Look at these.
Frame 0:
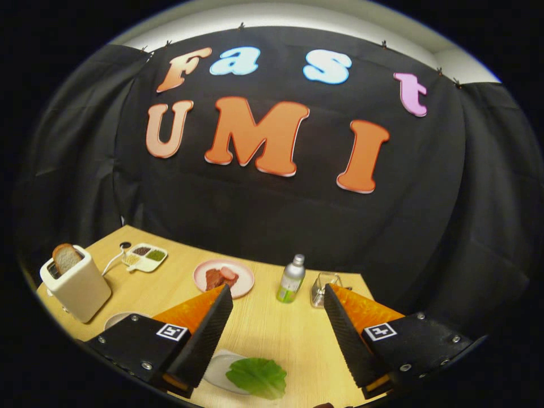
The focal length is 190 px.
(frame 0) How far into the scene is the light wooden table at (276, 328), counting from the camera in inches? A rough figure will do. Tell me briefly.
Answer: 14 inches.
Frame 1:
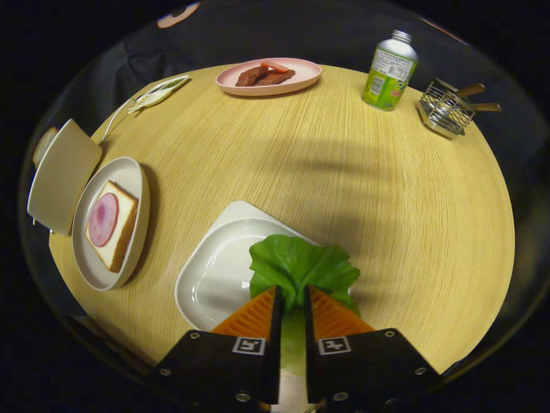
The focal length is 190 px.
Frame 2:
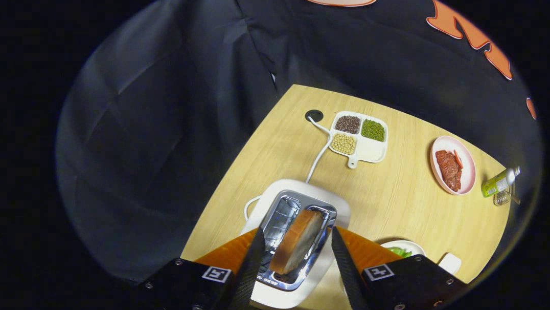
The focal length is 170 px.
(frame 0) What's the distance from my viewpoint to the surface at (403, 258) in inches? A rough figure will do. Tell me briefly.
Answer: Maybe 26 inches.
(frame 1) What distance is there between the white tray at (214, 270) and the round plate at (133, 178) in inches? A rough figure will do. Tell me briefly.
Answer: Close to 7 inches.
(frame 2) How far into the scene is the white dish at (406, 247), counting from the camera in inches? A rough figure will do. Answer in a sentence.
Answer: It's 9 inches away.
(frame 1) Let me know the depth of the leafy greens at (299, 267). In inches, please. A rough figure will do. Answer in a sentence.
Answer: The camera is 6 inches from the leafy greens at (299, 267).
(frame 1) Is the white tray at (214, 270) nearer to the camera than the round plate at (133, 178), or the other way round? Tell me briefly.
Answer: The white tray, it seems.
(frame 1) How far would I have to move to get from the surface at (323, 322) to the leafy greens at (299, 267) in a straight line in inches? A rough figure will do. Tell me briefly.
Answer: About 2 inches.
